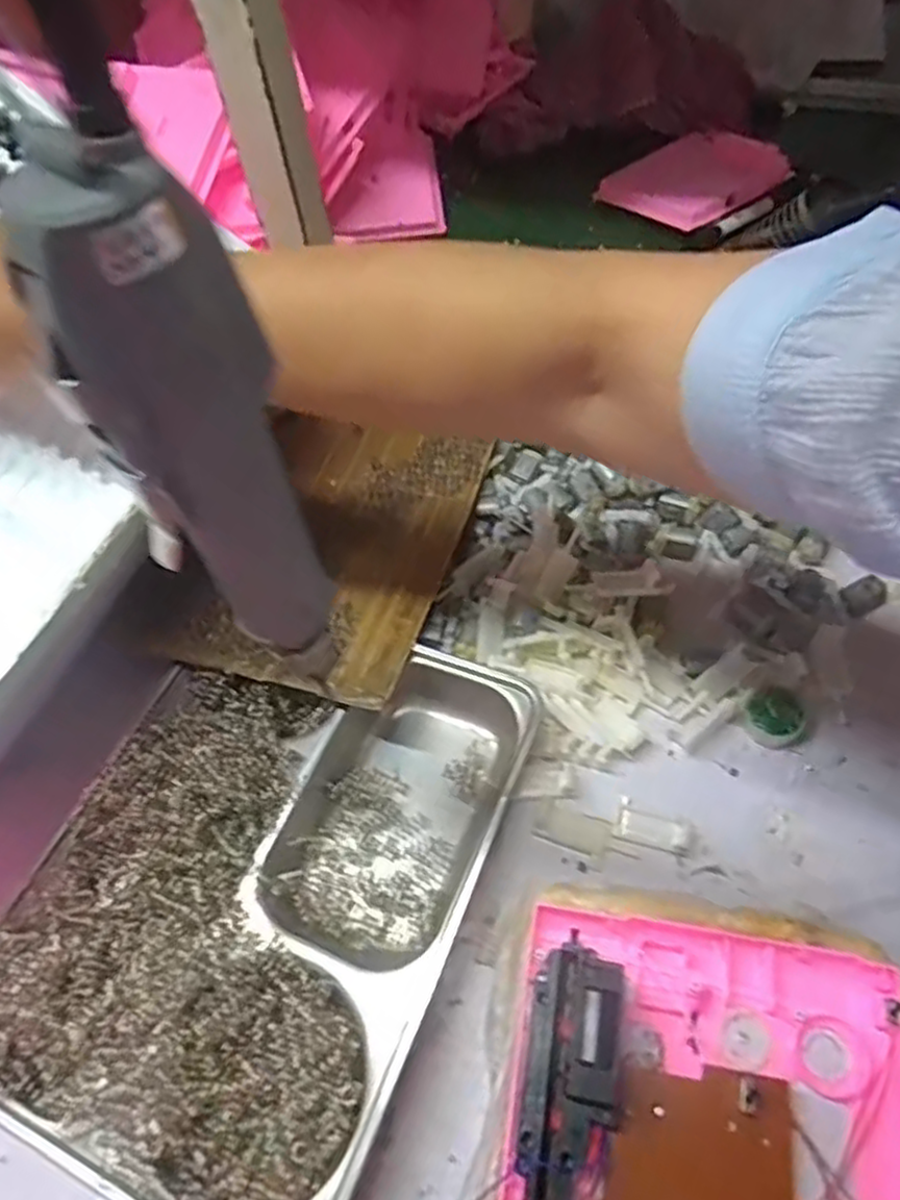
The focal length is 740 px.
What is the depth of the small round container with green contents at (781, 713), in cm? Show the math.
Endpoints: (745, 717), (809, 717)
Physical size ≈ 3.7 cm
Size in the image = 809 - 745 = 64 px
Distance = focal length · physical size / size in the image = 740 · 3.7 / 64 = 42.8 cm
